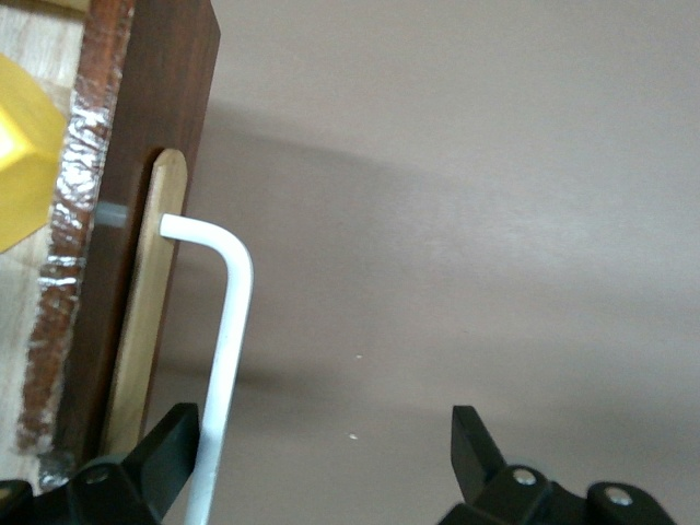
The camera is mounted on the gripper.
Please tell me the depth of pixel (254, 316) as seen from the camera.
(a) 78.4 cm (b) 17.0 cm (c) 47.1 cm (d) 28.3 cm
d
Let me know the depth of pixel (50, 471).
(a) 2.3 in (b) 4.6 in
b
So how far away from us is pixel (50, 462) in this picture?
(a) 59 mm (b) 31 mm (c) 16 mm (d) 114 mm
d
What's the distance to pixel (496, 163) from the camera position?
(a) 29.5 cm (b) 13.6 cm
a
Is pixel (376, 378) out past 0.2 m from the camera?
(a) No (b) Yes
b
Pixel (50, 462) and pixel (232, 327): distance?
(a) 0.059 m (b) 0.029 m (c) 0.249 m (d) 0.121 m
a
